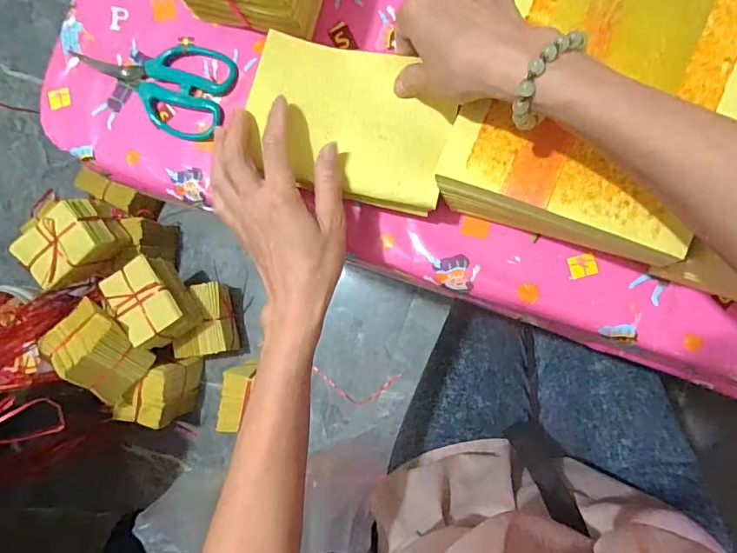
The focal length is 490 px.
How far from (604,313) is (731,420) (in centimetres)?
74.6

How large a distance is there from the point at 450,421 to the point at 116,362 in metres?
0.74

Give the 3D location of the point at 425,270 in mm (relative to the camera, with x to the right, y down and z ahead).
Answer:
(48, -5, 410)

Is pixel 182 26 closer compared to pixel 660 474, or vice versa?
pixel 182 26

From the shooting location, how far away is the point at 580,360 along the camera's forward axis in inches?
22.96

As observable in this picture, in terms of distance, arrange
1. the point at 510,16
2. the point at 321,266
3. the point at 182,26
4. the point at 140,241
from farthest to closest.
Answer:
the point at 140,241, the point at 182,26, the point at 321,266, the point at 510,16

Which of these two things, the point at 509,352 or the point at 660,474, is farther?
the point at 509,352

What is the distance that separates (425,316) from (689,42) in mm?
876

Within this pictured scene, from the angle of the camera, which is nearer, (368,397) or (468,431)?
(468,431)

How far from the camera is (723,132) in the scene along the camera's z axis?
223 mm

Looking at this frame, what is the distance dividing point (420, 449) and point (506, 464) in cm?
12.5

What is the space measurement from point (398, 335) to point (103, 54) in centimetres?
84.8

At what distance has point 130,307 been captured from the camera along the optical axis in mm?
988

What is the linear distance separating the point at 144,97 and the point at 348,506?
572 millimetres

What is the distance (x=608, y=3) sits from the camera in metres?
0.32

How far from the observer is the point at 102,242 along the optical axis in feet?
3.30

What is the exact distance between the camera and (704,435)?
3.162 feet

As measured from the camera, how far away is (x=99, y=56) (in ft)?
1.50

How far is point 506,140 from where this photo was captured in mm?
323

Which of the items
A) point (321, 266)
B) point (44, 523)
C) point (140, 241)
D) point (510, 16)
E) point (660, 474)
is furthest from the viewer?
point (44, 523)

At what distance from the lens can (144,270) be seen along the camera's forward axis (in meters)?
1.01

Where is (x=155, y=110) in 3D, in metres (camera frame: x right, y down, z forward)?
(-0.195, -0.152, 0.447)

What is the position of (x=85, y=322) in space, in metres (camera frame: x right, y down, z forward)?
(-0.554, 0.089, 0.955)
